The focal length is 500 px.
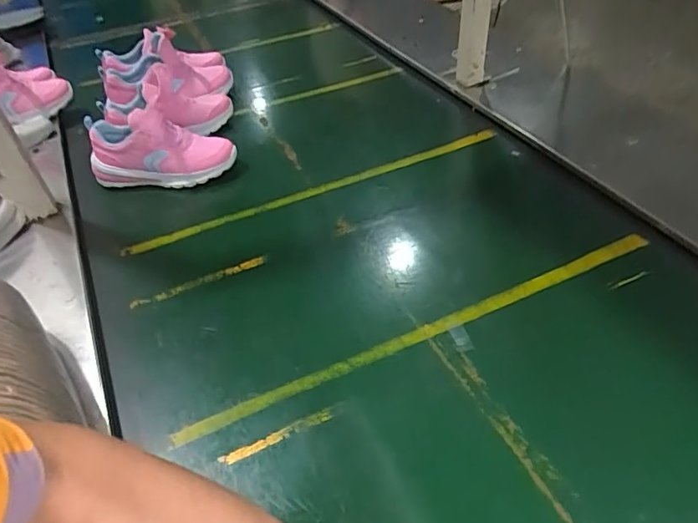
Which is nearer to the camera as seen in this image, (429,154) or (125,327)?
(125,327)

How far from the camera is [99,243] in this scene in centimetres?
76.3

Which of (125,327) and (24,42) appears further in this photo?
(24,42)

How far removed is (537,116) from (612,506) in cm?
86.7

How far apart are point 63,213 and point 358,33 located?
83.4 centimetres

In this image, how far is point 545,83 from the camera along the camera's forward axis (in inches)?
45.74

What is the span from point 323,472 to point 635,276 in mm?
492

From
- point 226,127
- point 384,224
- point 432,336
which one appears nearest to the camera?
point 432,336

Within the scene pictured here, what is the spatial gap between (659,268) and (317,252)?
0.48 metres

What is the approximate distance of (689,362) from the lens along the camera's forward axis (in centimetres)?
59.8

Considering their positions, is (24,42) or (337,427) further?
(24,42)

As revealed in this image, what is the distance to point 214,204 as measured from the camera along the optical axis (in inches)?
35.91

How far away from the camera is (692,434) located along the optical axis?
1.764 ft

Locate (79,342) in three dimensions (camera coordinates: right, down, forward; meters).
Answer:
(-0.340, 0.103, 0.637)

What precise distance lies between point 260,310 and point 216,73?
2.060 ft

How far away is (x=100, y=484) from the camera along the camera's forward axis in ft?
0.78

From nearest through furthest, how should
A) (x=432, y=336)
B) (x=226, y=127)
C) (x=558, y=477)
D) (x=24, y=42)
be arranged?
1. (x=558, y=477)
2. (x=432, y=336)
3. (x=226, y=127)
4. (x=24, y=42)

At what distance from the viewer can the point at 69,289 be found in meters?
0.70

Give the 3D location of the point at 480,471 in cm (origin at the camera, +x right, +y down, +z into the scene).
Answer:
(13.4, 21.5, 51.5)

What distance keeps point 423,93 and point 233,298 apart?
661 millimetres

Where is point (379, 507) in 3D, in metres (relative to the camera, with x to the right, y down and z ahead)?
(0.030, 0.246, 0.504)

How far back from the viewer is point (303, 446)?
1.786 feet

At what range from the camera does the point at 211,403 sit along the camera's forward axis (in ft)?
1.95
